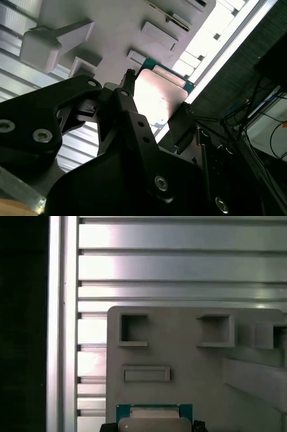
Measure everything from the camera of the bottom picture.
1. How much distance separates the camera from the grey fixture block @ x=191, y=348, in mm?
317 mm.
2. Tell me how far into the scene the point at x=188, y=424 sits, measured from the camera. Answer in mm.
148 mm.
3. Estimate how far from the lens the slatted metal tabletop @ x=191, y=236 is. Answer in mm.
332 mm.
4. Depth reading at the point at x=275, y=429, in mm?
317 mm.
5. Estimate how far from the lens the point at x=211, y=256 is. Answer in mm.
332 mm.
